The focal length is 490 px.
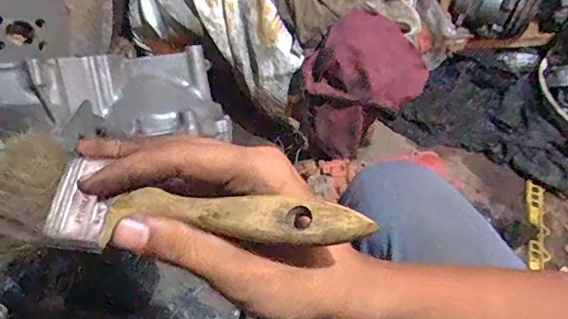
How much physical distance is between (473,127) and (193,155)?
101.4cm

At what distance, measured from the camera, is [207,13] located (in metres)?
0.982

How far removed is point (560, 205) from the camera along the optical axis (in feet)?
3.458

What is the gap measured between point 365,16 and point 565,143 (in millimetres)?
539

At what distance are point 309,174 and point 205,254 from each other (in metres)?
0.725

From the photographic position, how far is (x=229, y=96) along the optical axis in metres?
1.056

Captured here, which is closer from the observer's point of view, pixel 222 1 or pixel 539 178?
pixel 222 1

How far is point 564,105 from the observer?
118.3 centimetres

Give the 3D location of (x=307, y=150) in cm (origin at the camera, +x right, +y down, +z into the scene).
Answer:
(5.0, -1.8, 103.6)

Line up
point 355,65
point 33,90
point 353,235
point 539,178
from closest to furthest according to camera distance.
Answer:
point 353,235 < point 33,90 < point 355,65 < point 539,178

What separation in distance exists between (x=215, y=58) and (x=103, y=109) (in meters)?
0.382

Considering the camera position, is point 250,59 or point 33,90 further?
point 250,59

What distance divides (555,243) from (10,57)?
1.168m

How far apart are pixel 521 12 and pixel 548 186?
1.507 feet

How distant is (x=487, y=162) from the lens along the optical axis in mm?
1096

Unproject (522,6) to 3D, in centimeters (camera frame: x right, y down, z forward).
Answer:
(58.6, -37.6, 124.7)

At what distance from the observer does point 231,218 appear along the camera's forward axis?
221 mm

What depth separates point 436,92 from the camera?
3.919 feet

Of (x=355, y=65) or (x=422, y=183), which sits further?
(x=355, y=65)

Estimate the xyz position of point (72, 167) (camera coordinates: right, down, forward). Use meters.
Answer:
(-0.109, 0.004, 0.249)

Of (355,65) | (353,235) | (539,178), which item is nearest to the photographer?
(353,235)

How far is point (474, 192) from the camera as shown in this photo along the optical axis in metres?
1.064

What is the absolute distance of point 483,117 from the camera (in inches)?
44.74
